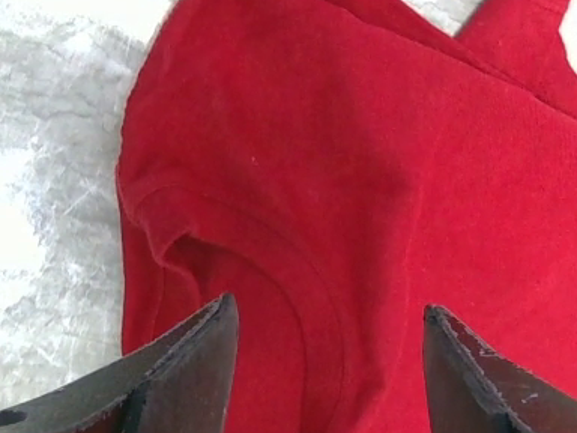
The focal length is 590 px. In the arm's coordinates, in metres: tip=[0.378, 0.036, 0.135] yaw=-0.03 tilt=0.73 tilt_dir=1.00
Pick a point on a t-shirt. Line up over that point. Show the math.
T-shirt: pixel (346, 166)
Where the gripper would land: (228, 221)
Error right in the picture ~ 0.051 m
Error up in the picture ~ 0.021 m
Picture right, in the arm's axes = (cos(yaw), sin(yaw)) = (cos(-0.03), sin(-0.03)) = (1.000, -0.030)
Picture up, in the arm's axes = (-sin(yaw), cos(yaw)) = (0.030, 1.000)
Move = error right * picture right + error up * picture up = 0.051 * (1.000, -0.030) + 0.021 * (0.030, 1.000) = (0.052, 0.019) m
New position = tip + move = (0.378, 0.036) + (0.052, 0.019) = (0.430, 0.055) m
Distance to move = sqrt(0.052**2 + 0.019**2) = 0.055 m
Lined up before moving (within 0.02 m)? 0.055 >= 0.02, so no
